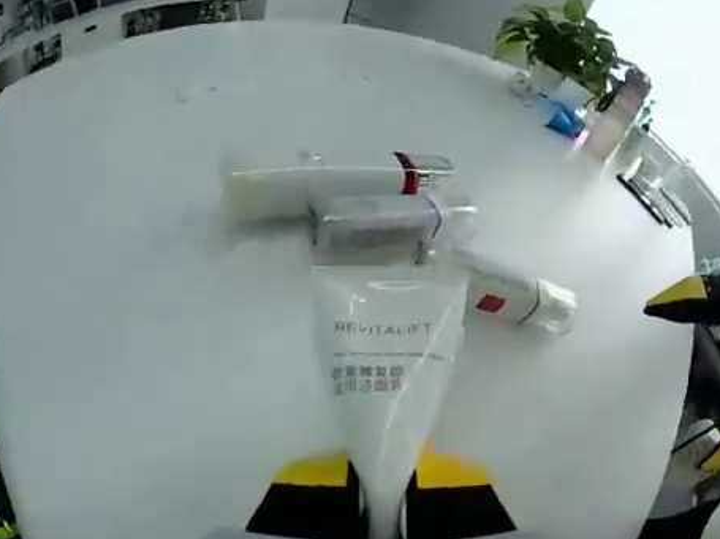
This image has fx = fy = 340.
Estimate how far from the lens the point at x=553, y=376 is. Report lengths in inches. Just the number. 7.2
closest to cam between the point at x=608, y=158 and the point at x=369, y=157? point at x=369, y=157
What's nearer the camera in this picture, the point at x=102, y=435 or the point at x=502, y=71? point at x=102, y=435
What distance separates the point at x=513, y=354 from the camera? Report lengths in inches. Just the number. 7.4
